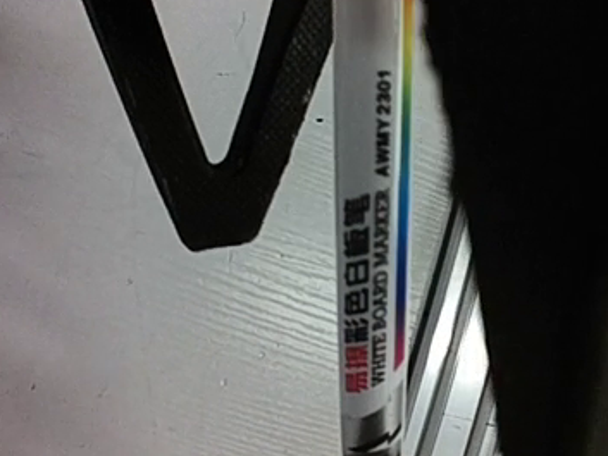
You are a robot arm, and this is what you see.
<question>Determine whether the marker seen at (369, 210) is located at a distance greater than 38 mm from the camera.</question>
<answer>yep</answer>
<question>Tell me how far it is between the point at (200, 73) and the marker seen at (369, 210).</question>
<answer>Around 24.3 cm.</answer>
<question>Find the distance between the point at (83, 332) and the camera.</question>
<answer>Roughly 26.7 cm.</answer>
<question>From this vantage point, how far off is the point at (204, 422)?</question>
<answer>27.7 cm, roughly.</answer>
